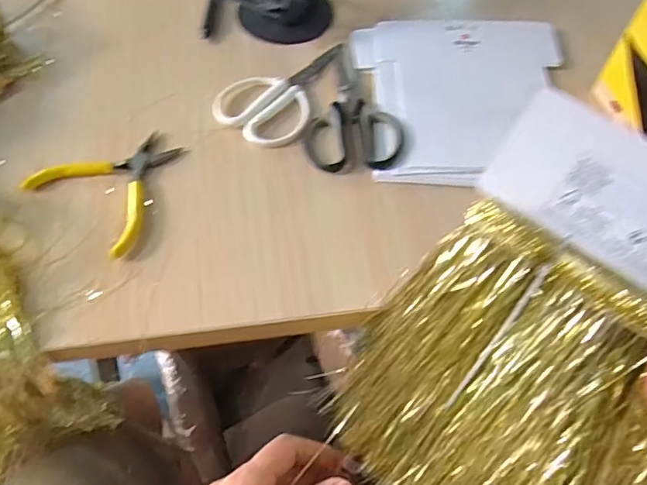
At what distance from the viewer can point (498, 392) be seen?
0.905ft

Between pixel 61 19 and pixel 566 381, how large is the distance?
537 millimetres

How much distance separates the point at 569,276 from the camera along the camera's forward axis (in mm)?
241

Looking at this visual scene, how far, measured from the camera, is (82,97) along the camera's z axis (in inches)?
18.13

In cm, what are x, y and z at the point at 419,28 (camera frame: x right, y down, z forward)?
(9.1, -20.3, 50.7)

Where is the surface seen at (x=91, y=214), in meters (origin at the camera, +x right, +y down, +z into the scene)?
(-0.174, -0.021, 0.393)

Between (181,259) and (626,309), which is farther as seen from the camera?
(181,259)

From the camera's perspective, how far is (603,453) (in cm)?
26.0

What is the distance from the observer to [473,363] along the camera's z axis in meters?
0.278

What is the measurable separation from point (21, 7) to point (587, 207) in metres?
0.551

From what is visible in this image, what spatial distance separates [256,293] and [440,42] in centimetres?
29.9

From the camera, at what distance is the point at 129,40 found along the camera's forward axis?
0.501m

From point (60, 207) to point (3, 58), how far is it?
18.5cm

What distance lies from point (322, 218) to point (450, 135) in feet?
0.407

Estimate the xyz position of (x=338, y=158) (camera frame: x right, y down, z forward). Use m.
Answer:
(0.012, -0.067, 0.421)

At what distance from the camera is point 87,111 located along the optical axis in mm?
453

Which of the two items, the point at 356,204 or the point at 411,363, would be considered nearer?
the point at 411,363

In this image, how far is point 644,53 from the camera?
0.408 metres

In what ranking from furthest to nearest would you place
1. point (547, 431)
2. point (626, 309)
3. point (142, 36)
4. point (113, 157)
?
point (142, 36)
point (113, 157)
point (547, 431)
point (626, 309)

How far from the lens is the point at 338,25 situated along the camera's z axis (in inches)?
20.56

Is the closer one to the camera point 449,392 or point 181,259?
point 449,392

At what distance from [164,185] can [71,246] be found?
0.265ft

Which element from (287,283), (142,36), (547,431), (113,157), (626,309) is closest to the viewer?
(626,309)
